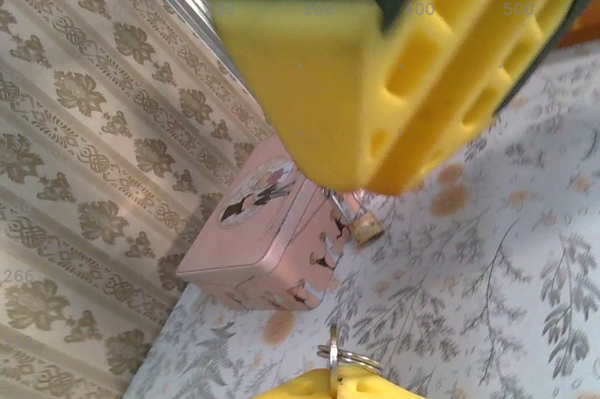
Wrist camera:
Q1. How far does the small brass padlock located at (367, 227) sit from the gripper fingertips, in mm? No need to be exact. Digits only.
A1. 326

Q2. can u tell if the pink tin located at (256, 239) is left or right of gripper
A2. left

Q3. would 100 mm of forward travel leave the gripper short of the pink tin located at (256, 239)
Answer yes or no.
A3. Yes.

